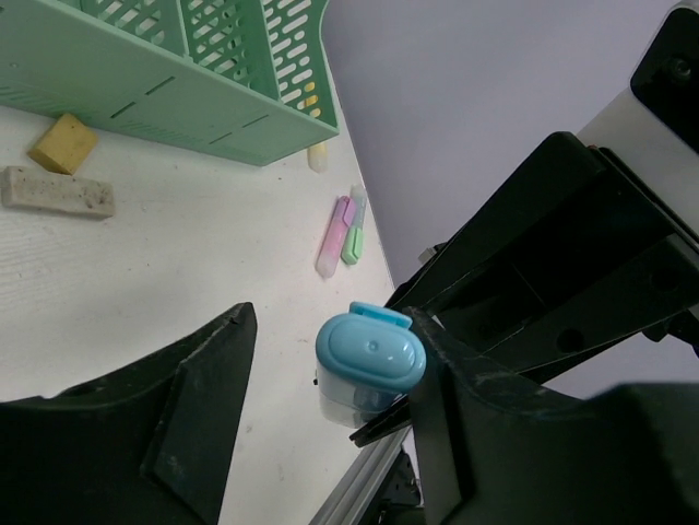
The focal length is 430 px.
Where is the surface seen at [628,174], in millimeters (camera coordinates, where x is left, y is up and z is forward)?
(-99, 32, 147)

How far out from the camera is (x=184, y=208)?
12.52 inches

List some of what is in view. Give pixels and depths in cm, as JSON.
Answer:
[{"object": "pink marker", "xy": [330, 234], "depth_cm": 48.2}, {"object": "yellow block", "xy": [64, 143], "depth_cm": 23.8}, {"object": "eraser", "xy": [58, 191], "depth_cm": 23.1}, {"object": "green marker", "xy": [352, 229], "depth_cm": 51.8}]

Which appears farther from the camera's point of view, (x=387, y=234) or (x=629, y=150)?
(x=387, y=234)

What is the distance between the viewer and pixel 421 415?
111 mm

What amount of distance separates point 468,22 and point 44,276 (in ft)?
1.866

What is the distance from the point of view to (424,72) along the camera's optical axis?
598mm

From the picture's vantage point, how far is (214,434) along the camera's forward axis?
10.7 centimetres

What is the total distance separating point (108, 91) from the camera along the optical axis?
233mm

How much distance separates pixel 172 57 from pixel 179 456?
204mm

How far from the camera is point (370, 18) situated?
2.010 ft

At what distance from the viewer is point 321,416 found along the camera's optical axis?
41.2 cm

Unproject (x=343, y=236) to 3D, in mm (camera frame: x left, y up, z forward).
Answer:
(-2, 34, 495)

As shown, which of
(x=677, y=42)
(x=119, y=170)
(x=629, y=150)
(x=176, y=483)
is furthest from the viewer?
(x=119, y=170)

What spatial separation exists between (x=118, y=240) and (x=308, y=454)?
0.245m

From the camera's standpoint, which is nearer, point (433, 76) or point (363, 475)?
point (363, 475)

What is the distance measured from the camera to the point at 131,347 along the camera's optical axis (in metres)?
0.262

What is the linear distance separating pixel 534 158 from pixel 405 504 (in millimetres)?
427
